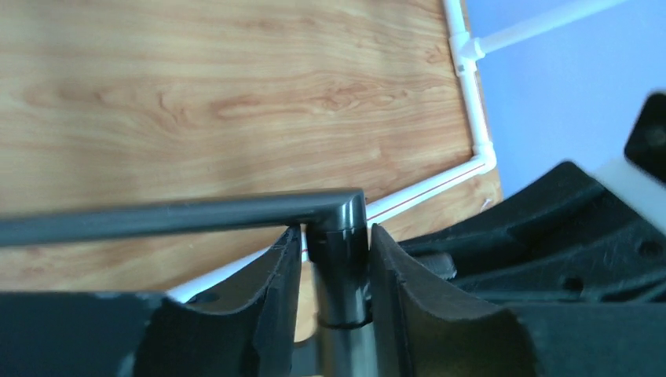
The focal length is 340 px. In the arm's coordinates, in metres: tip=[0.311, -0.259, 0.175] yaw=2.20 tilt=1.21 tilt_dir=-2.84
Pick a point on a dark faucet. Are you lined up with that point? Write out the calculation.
Dark faucet: at (338, 259)
Where the gripper would land if lowered vertically: (335, 231)
Offset right in the image ≈ -0.005 m
Offset up in the image ≈ -0.011 m
Image right, in the arm's axes = (cos(yaw), sin(yaw)) = (cos(2.20), sin(2.20)) = (-0.589, 0.808)
Image up, in the arm's axes = (-sin(yaw), cos(yaw)) = (-0.808, -0.589)
Move = offset right · image right + offset up · image up = -0.005 · (-0.589, 0.808) + (-0.011) · (-0.808, -0.589) = (0.012, 0.002) m
Goal = tip + move = (0.311, -0.259) + (0.012, 0.002) = (0.323, -0.257) m
Length of the move = √(0.012² + 0.002²) = 0.012 m
Lined up (within 0.02 m)? 0.012 < 0.02, so yes
